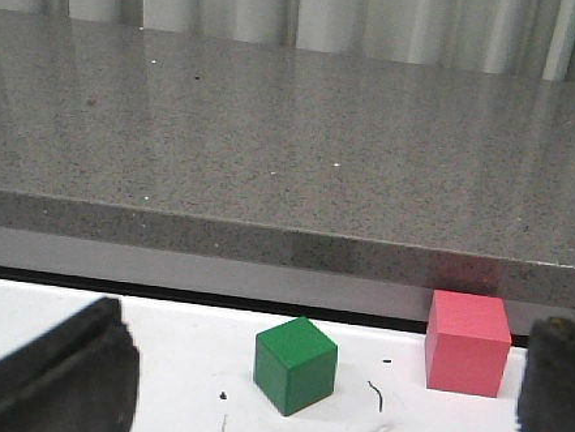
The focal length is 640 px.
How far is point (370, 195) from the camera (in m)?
0.647
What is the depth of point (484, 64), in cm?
111.6
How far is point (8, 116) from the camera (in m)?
0.730
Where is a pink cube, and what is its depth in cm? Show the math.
Position in the image: (467, 336)
Endpoints: (460, 392), (474, 295)
Span in pixels = sqrt((474 - 460)^2 + (392 - 295)^2) = 98 px
Actual span ≈ 8.2 cm
Depth = focal length * actual span / span in pixels = 640 * 8.2 / 98 = 53.6 cm
